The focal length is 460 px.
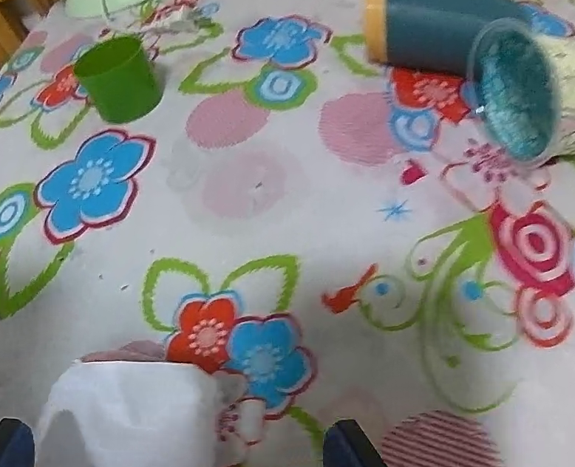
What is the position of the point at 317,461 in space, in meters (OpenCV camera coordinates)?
(0.015, 0.086, 0.159)

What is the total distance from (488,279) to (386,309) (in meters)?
0.052

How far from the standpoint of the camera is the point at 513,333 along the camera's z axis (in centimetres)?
17.9

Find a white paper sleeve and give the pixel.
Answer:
[133, 459]

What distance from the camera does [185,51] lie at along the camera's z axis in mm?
346

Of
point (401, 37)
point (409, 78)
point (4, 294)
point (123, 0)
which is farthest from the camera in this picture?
point (123, 0)

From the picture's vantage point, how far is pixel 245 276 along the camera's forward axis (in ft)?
0.697

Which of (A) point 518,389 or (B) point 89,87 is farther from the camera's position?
(B) point 89,87

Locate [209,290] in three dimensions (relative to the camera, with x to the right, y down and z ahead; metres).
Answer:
(-0.037, 0.027, 0.211)

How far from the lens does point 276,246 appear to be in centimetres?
22.0

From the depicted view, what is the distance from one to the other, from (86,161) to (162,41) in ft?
0.488

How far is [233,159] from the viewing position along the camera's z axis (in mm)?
260

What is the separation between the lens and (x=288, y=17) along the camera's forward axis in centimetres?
35.4

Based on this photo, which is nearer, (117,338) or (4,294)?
(117,338)

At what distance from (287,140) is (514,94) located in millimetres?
145

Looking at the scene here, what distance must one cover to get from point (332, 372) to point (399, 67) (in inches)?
8.34

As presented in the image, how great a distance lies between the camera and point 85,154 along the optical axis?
28.9cm

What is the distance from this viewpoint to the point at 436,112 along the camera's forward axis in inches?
10.27
